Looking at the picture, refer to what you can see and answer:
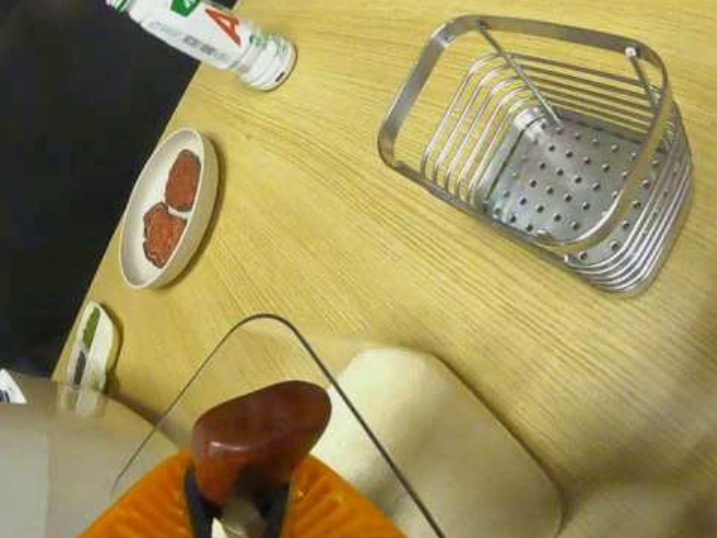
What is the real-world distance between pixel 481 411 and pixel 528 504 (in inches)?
2.17

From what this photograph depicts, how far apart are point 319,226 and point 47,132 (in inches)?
22.37

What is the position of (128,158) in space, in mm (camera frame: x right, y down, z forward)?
(-381, -212, 724)

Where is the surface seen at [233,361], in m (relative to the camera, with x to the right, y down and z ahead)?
(-0.097, 0.086, 0.373)

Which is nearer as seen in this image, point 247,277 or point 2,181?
point 247,277

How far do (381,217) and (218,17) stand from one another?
0.25 meters

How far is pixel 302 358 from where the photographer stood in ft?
1.03

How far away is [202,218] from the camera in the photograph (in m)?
0.45

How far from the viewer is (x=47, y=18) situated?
508 mm

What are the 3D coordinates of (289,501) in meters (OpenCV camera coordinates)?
(-0.014, 0.067, 0.110)

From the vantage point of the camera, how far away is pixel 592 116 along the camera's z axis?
213mm

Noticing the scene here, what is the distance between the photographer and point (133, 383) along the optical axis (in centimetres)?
50.1

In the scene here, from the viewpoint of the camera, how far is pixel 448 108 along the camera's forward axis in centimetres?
28.7

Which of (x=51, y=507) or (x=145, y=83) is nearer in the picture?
(x=51, y=507)

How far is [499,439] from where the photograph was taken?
192 millimetres

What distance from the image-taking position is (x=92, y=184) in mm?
715

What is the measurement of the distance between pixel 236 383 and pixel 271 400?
0.26 m

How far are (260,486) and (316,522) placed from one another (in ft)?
0.06

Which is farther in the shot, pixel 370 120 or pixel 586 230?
pixel 370 120

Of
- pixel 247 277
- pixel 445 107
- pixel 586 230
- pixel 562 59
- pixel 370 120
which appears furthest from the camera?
pixel 247 277

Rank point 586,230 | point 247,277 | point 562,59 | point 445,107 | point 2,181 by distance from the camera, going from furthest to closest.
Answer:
point 2,181 → point 247,277 → point 445,107 → point 562,59 → point 586,230

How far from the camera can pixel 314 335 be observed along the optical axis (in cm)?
31.7

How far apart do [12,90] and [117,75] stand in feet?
0.57
